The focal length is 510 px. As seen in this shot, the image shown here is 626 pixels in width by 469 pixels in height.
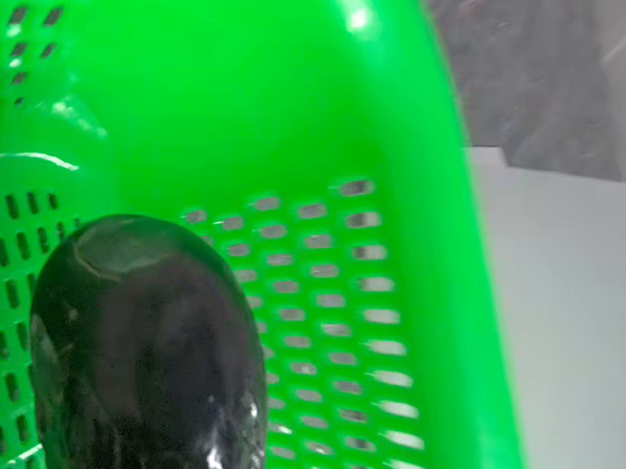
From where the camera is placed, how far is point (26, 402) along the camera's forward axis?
0.13 metres

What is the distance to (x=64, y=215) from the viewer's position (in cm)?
14.2

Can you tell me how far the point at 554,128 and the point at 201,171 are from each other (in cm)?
40.8

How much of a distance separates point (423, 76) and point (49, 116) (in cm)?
9.3

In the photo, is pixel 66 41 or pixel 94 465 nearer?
pixel 94 465

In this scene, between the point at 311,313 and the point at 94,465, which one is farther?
the point at 311,313

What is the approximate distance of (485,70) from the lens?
1.281 feet

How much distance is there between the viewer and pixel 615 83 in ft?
2.19

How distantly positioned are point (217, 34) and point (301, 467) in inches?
4.40

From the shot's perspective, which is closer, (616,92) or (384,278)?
(384,278)

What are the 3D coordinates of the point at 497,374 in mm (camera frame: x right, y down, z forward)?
(38, 29, 131)

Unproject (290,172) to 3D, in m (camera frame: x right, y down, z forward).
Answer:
(-0.006, -0.015, 0.130)

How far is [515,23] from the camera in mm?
436

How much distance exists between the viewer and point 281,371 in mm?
146

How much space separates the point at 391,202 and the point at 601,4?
0.64 meters

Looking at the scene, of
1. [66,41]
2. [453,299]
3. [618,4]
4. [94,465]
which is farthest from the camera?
[618,4]

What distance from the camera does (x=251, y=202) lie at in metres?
0.14

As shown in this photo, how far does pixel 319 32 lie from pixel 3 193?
0.304 ft

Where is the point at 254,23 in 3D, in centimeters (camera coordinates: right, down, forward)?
(-1.2, -4.1, 10.7)

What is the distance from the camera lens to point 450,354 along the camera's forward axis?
0.12m

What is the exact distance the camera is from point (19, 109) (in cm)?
11.7

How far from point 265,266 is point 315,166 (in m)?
0.03

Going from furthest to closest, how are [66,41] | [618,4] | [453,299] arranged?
[618,4]
[453,299]
[66,41]
